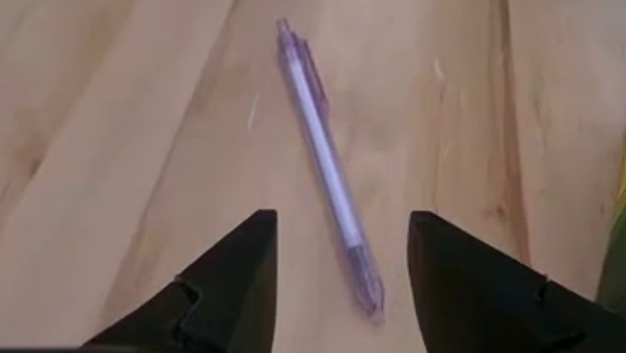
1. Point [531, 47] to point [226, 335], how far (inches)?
Around 9.7 in.
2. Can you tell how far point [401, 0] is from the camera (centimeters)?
Roughly 28.0 cm from the viewpoint.
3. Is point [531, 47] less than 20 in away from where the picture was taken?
yes
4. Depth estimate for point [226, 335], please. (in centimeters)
6.2 cm.
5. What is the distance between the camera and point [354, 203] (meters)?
Approximately 0.208 m.
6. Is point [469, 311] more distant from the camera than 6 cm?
yes
